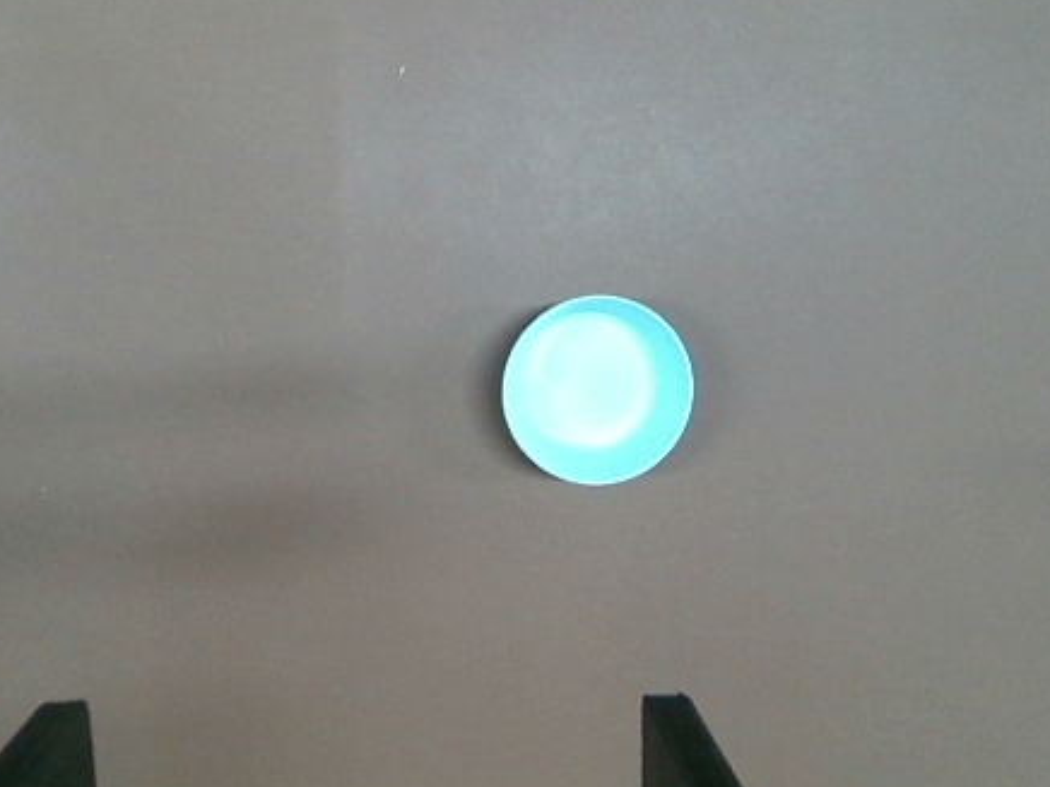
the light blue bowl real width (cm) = 12.1
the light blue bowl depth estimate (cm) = 62.2
